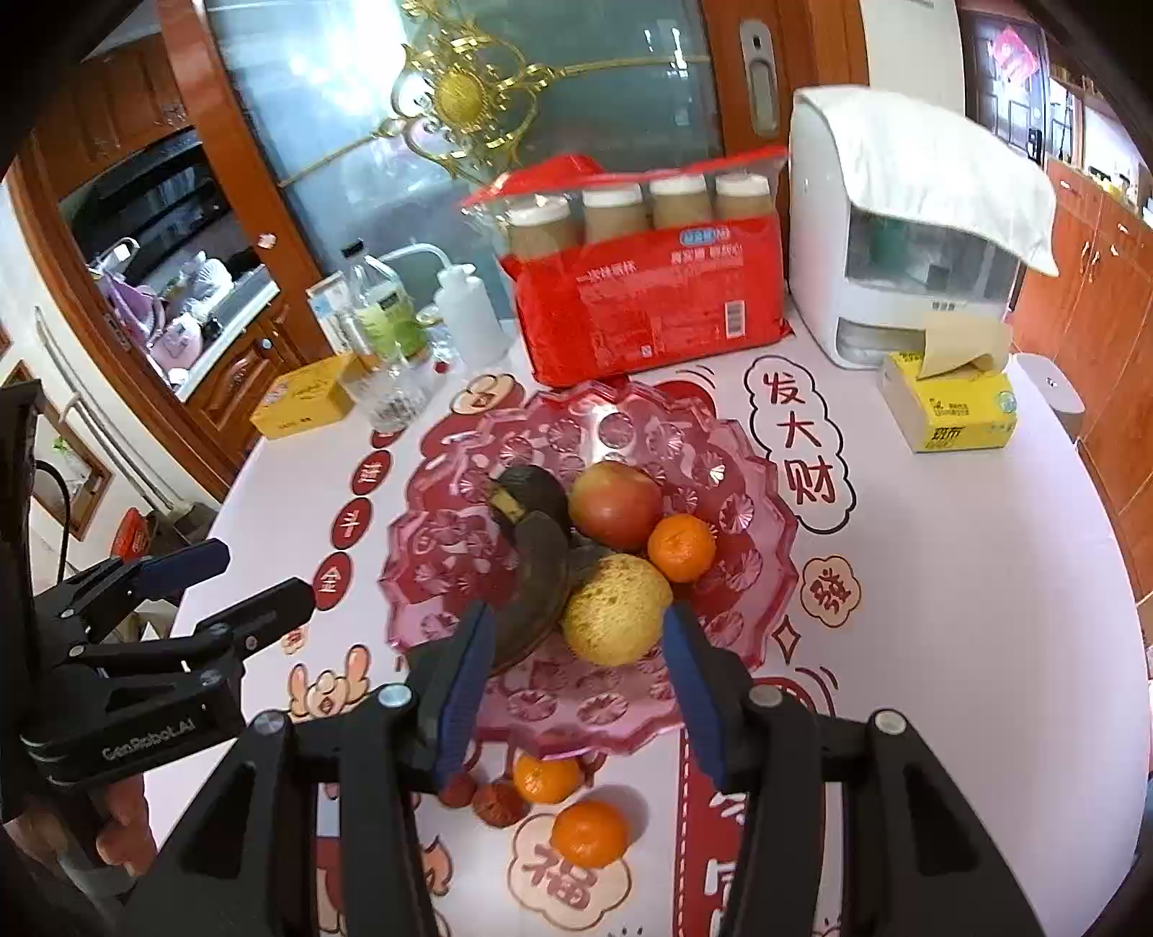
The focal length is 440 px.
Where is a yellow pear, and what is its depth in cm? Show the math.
Pixel: (617, 610)
Opposite edges: (598, 666), (629, 554)
Span in pixels = sqrt((629 - 598)^2 + (666 - 554)^2) = 116 px
True span: about 7.0 cm
Distance = focal length * true span / span in pixels = 440 * 7.0 / 116 = 26.6 cm
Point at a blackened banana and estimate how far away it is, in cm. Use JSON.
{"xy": [537, 570], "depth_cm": 26.0}
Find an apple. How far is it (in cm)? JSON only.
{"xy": [615, 503], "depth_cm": 29.5}
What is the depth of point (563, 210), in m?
0.33
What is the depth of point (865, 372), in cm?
39.5
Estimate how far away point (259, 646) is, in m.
0.12
